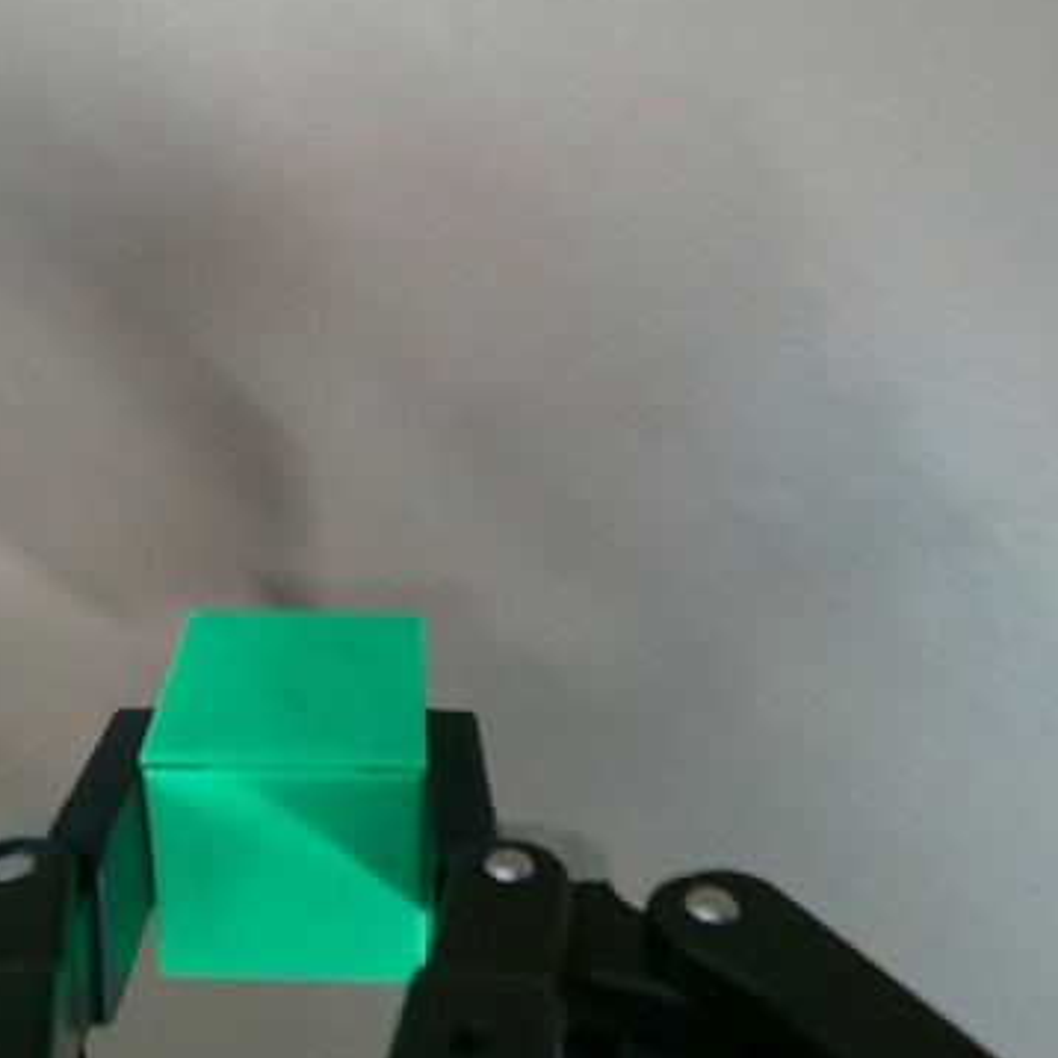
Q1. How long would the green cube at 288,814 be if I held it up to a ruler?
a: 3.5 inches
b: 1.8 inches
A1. b: 1.8 inches

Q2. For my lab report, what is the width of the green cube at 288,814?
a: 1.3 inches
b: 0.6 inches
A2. a: 1.3 inches

